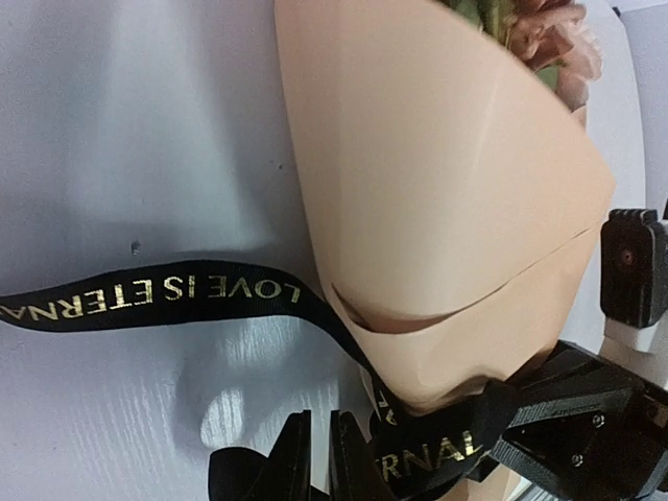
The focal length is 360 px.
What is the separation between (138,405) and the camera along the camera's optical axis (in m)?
0.113

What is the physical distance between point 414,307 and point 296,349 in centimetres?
7.9

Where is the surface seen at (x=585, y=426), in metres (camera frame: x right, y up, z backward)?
(0.119, -0.084, -0.118)

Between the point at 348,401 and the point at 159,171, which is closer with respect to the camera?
the point at 159,171

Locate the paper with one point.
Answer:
(438, 208)

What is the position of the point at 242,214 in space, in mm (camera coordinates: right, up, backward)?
(-30, 11, -128)

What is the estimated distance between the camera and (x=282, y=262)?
0.452 feet

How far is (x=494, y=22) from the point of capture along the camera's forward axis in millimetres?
100

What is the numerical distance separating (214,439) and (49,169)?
0.400 feet

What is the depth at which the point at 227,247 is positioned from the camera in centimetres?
12.7

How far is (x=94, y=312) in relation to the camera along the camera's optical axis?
0.100 m

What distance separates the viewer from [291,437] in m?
0.076

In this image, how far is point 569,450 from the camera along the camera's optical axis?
0.118 m

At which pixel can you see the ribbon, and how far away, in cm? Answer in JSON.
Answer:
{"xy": [158, 292], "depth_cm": 11.1}

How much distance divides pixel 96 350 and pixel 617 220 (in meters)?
0.227

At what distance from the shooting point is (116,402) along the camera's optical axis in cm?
10.9

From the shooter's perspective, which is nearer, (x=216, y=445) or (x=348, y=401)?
(x=216, y=445)

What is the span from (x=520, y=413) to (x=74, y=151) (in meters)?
0.188

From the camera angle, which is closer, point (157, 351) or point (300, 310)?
point (157, 351)
